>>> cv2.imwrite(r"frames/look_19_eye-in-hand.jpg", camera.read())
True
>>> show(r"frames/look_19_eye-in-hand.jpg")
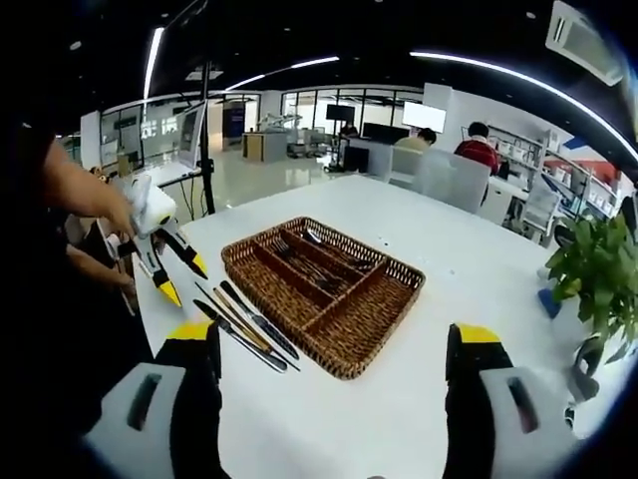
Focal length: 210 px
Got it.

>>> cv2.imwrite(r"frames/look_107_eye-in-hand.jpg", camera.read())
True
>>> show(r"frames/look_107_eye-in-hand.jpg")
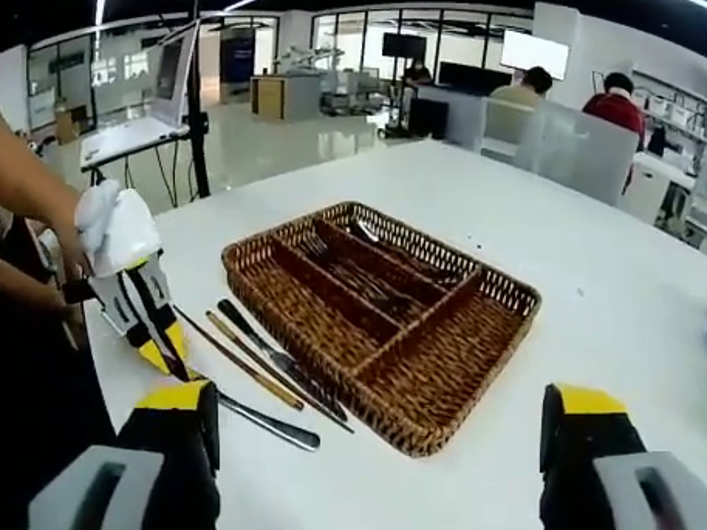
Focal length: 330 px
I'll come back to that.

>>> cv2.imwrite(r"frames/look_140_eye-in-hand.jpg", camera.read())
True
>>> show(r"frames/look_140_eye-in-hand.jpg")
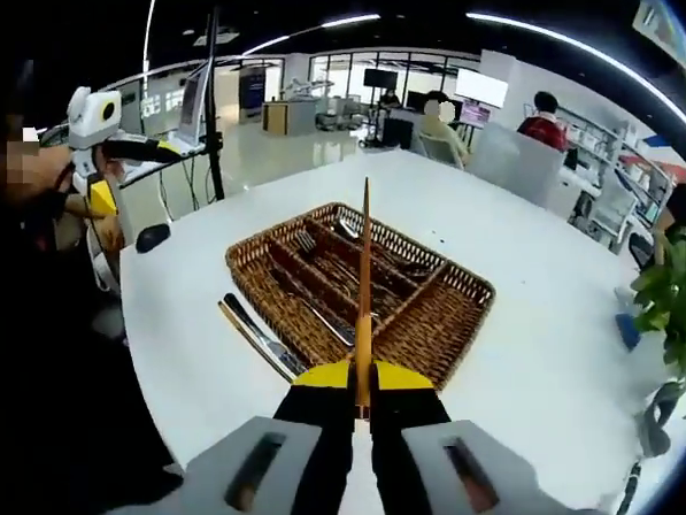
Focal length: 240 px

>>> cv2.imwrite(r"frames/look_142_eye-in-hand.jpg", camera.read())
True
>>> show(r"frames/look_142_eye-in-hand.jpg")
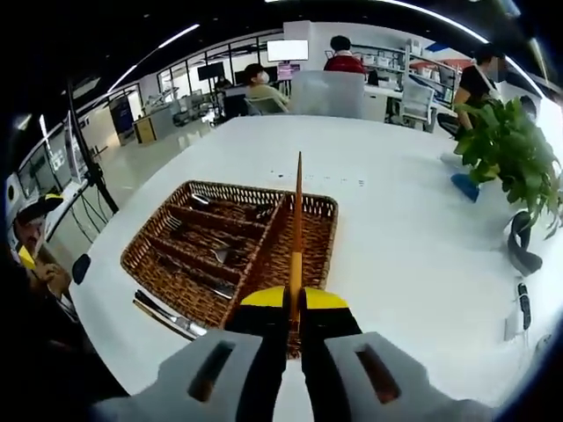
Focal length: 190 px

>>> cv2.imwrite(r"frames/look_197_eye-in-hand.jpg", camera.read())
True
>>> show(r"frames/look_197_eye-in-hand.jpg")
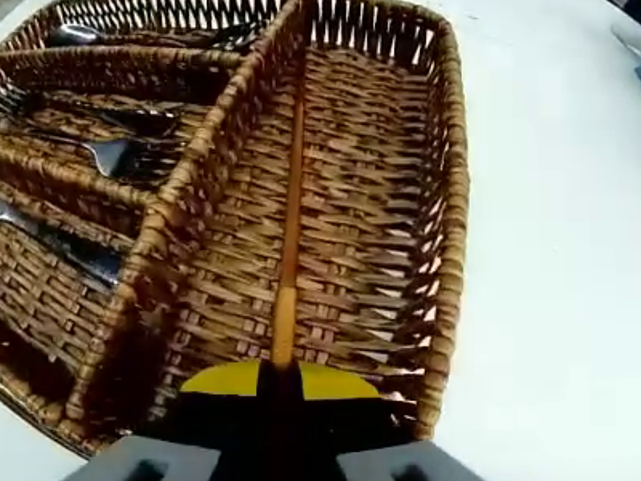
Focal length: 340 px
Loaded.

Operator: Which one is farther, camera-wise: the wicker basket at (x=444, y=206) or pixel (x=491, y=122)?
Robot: Pixel (x=491, y=122)
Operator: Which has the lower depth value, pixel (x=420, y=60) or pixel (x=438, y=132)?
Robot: Pixel (x=438, y=132)
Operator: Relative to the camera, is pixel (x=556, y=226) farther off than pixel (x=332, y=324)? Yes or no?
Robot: Yes
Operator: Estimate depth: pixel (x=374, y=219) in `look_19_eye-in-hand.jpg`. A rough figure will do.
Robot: 72 centimetres
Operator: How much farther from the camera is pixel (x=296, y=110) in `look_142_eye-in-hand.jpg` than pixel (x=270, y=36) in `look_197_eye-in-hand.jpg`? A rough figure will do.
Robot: 91 centimetres
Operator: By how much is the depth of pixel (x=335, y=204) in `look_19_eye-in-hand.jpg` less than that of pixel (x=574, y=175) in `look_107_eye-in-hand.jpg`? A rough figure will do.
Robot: 15 centimetres
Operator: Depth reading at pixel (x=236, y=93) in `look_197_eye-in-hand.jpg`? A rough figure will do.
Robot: 13 centimetres
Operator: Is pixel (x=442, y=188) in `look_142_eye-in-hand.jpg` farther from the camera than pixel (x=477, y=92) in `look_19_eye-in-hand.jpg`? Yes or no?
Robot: No
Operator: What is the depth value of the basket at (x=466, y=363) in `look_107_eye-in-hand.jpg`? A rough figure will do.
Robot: 34 centimetres
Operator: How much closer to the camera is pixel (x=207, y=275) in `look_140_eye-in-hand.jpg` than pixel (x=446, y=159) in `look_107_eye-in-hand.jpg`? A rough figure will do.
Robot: 59 centimetres
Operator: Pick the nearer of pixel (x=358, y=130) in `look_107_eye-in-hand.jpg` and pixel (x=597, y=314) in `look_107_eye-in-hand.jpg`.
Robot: Pixel (x=597, y=314) in `look_107_eye-in-hand.jpg`
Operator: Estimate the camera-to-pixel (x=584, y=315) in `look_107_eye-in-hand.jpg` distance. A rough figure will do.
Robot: 40 centimetres
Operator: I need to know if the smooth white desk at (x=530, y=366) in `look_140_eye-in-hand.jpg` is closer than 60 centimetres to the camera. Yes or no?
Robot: Yes
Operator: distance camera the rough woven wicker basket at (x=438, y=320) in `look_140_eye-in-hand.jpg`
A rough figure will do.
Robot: 33 centimetres
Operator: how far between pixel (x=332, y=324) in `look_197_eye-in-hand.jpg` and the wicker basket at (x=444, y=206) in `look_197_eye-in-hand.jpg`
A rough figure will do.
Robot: 6 centimetres
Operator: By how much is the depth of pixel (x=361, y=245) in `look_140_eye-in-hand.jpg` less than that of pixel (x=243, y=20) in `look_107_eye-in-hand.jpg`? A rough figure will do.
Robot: 466 centimetres
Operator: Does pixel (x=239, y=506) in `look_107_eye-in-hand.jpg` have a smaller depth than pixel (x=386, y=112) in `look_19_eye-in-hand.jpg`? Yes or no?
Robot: Yes
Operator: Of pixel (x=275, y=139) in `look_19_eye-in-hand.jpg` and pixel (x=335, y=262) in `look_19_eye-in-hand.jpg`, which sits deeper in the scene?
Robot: Pixel (x=275, y=139) in `look_19_eye-in-hand.jpg`
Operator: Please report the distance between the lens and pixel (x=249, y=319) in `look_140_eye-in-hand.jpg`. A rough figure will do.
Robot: 32 centimetres
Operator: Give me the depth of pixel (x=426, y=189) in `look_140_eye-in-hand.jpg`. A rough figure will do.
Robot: 72 centimetres
